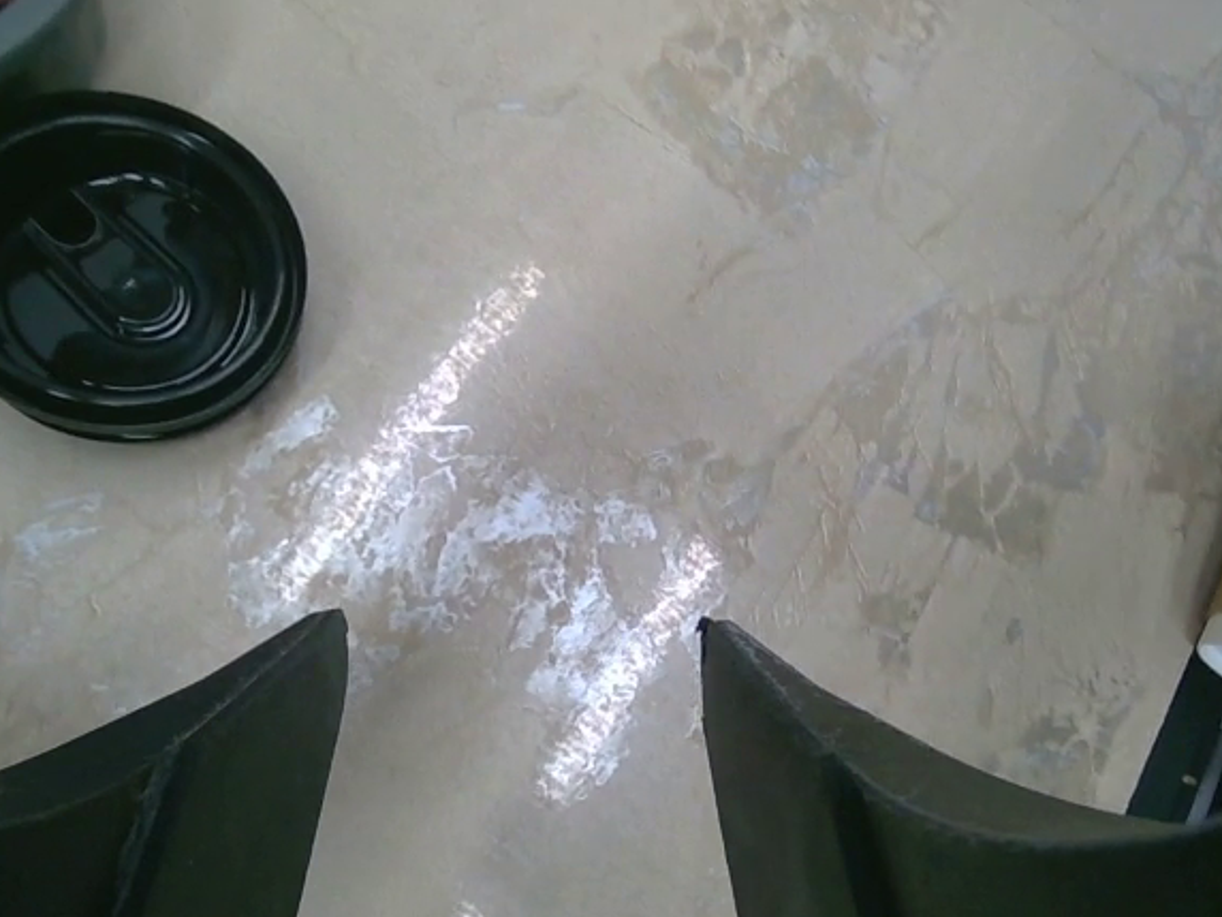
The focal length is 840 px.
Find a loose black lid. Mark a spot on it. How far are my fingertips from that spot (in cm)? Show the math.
Where the fingertips would meet: at (520, 636), depth ≈ 14.8 cm
Loose black lid: at (105, 257), depth ≈ 22.0 cm
Forward = object depth - fingertip depth = 22.0 - 14.8 = 7.2 cm
Right of the fingertips ≈ -11.5 cm
Down from the fingertips ≈ -8.8 cm
Distance = sqrt(forward^2 + right^2 + down^2) = sqrt(7.2^2 + (-11.5)^2 + (-8.8)^2) = 16.2 cm
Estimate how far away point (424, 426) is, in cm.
25.8
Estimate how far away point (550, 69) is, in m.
0.286
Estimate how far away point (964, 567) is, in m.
0.297
